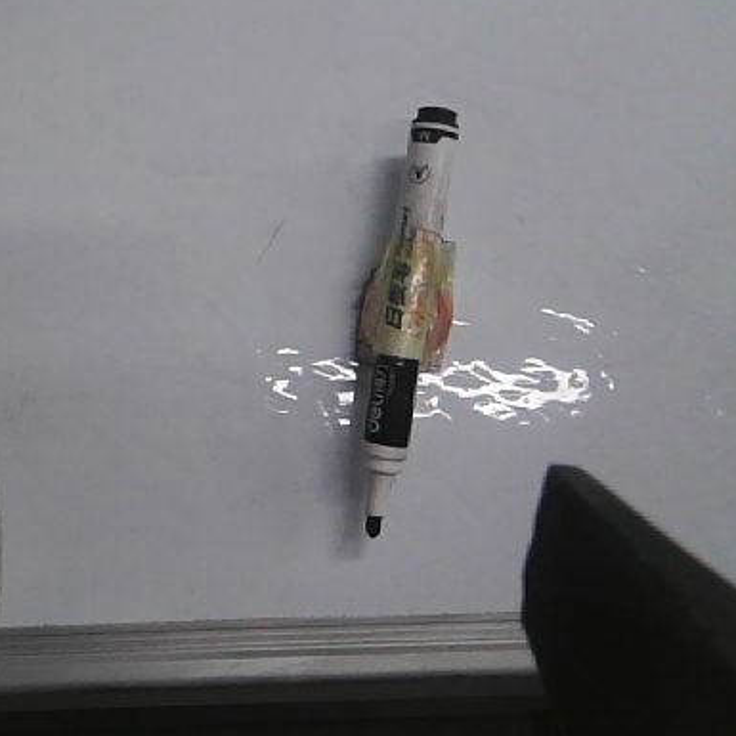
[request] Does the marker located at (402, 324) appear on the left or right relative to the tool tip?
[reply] Right for the marker located at (402, 324).
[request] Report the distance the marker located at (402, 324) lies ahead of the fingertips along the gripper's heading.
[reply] 16.9 centimetres from the fingertips.
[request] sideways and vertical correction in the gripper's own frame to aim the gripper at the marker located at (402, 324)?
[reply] Move the gripper 4.4 centimetres to the right and 5.0 centimetres down.
